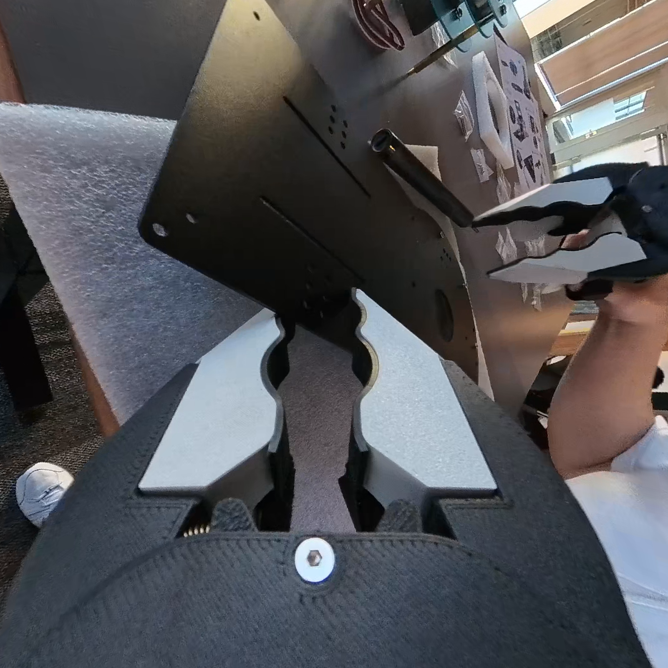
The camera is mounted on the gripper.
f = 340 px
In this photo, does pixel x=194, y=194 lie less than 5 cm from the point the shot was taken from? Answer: no
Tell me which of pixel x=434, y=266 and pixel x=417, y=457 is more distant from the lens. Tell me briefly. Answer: Pixel x=434, y=266 sits farther back.
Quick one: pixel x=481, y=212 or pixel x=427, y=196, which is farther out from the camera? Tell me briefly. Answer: The more distant is pixel x=481, y=212.
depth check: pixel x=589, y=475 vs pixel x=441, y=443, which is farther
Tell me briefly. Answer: I think pixel x=589, y=475.
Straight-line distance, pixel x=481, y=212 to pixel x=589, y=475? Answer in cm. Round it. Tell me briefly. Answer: Approximately 31 cm.
